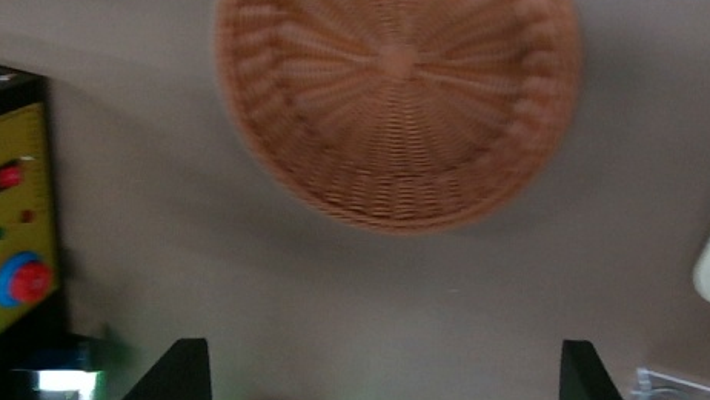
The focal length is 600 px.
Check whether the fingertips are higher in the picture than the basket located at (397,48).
No.
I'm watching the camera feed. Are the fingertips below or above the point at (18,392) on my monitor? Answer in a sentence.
In the picture, the fingertips are above the point at (18,392).
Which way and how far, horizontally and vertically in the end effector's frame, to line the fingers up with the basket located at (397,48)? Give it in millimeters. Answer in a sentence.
In the tool frame, pointing the fingers straight at the basket located at (397,48) calls for a shift of 18 mm left and 86 mm up.
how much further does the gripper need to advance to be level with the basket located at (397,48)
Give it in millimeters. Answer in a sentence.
The forward distance from the fingertips along the gripper's axis to the basket located at (397,48) is 365 mm.
